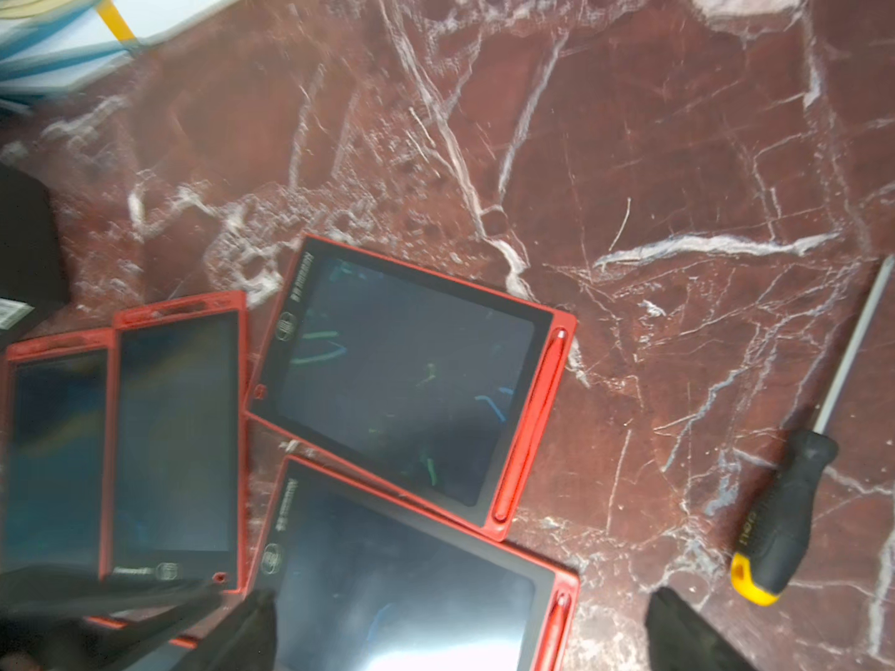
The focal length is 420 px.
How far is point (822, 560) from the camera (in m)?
0.23
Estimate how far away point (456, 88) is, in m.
0.32
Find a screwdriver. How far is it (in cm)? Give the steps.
Pixel: (790, 512)
Edges: (749, 599), (886, 258)
Size in pixels = √((886 - 749)² + (599 - 258)²) = 367 px
Real size ≈ 18.5 cm
Distance = focal length · real size / size in pixels = 420 · 18.5 / 367 = 21.2 cm
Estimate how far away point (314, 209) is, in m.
0.34
